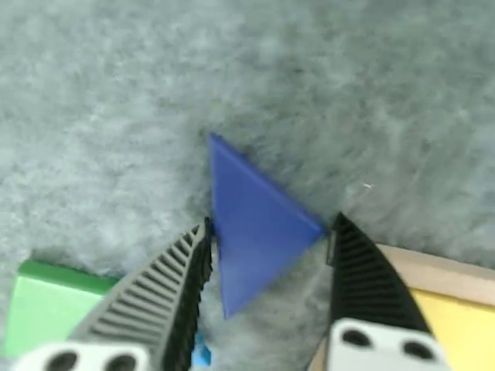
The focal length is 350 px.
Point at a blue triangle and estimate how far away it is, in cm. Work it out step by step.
Position in the image: (264, 231)
Edges: (214, 226), (311, 216)
Apparent span = √((311 - 214)² + (226 - 216)²) = 98 px
True span ≈ 3.2 cm
Depth = focal length · true span / apparent span = 350 · 3.2 / 98 = 11.4 cm
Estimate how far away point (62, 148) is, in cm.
10.6
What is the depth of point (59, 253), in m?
0.12
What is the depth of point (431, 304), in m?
0.12
